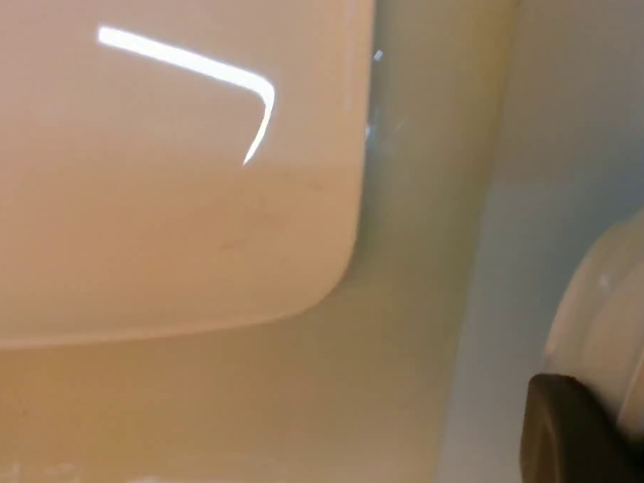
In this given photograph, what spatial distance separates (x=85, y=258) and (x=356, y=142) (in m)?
0.105

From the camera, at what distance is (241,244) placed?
0.748 feet

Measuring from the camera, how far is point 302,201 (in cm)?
23.7

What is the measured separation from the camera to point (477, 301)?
26.9 cm

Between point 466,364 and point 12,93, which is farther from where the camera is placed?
point 466,364

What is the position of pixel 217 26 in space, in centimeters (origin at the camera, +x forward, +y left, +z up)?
(22.0, 3.5, 7.3)

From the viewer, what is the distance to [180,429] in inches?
8.86

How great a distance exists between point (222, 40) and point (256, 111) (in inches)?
1.02

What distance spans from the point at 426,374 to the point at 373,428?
3.2 centimetres

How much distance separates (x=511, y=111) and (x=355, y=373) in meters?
0.122

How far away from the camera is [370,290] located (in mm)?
253

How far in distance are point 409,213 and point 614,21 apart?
117 mm

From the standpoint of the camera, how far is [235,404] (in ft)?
0.764

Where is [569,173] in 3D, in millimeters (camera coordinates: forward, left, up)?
(268, -105, 29)

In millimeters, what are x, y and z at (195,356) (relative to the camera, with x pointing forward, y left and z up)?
(226, 44, -40)

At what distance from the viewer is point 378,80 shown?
248 mm

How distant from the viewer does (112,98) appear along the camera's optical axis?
0.676ft

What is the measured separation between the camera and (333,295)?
24.6cm

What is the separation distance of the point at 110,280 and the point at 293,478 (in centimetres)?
10.2
